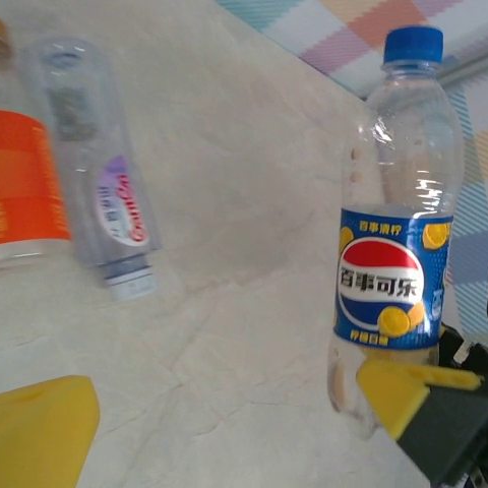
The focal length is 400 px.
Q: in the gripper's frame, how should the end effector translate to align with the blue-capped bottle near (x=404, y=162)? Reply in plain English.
The planar move that aligns the end effector with the blue-capped bottle near (x=404, y=162) is 57 millimeters right and 20 millimeters up.
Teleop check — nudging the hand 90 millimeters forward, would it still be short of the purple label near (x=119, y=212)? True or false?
true
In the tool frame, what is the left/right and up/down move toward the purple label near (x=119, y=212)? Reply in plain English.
To center the purple label near (x=119, y=212) on the tool axis, the gripper moves 116 millimeters left and 25 millimeters down.
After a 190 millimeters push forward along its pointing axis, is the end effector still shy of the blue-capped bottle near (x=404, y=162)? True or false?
false
